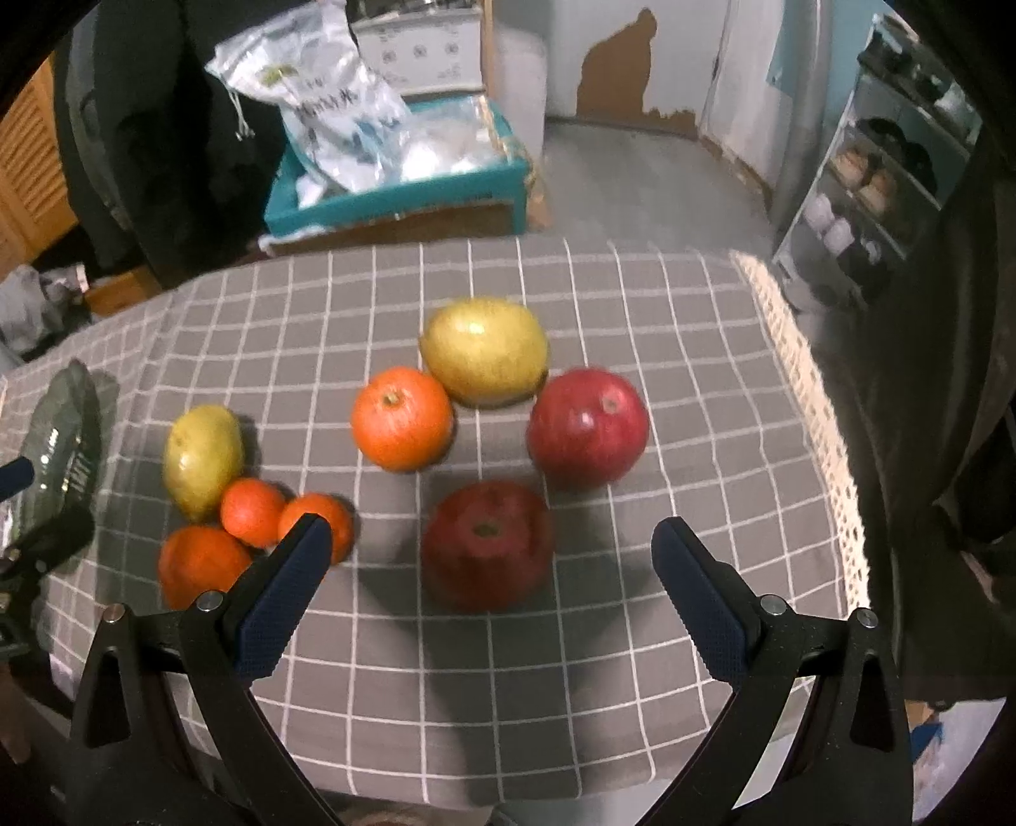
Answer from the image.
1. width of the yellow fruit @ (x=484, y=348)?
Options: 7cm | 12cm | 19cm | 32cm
7cm
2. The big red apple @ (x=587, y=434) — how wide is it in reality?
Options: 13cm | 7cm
7cm
